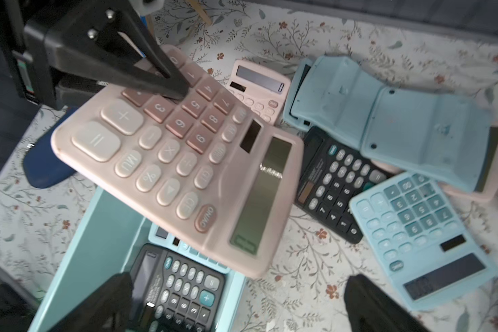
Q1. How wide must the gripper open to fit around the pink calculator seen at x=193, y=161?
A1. Approximately 15.0 cm.

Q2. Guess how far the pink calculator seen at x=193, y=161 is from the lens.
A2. Approximately 15.8 cm.

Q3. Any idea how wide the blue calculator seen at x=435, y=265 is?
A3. Approximately 12.1 cm.

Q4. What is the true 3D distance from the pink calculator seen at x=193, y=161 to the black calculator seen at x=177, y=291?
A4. Approximately 28.3 cm.

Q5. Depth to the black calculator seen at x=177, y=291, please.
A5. Approximately 35.4 cm.

